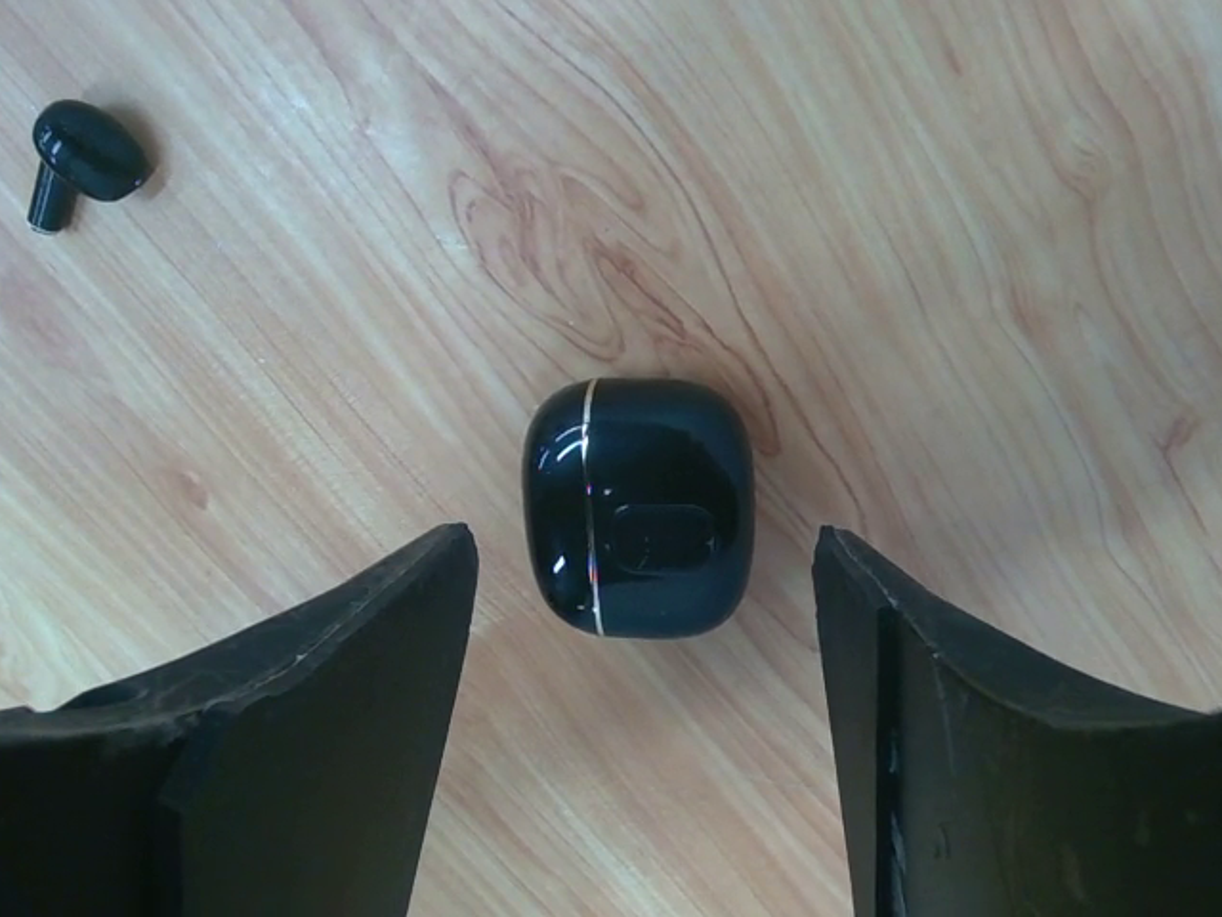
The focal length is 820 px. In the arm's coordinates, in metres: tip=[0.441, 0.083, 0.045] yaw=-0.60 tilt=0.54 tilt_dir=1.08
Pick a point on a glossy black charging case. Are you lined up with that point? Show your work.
Glossy black charging case: pixel (638, 505)
Spot straight below the gripper: (633, 550)
Error right in the picture ≈ 0.001 m
Error up in the picture ≈ 0.009 m
Picture right, in the arm's axes = (cos(yaw), sin(yaw)) = (cos(-0.60), sin(-0.60)) = (0.825, -0.565)
Picture up, in the arm's axes = (-sin(yaw), cos(yaw)) = (0.565, 0.825)
Move = error right · picture right + error up · picture up = 0.001 · (0.825, -0.565) + 0.009 · (0.565, 0.825) = (0.006, 0.007) m
Goal = tip + move = (0.441, 0.083) + (0.006, 0.007) = (0.447, 0.090) m
Length of the move = √(0.006² + 0.007²) = 0.009 m
Lined up (within 0.02 m)? 0.009 < 0.02, so yes
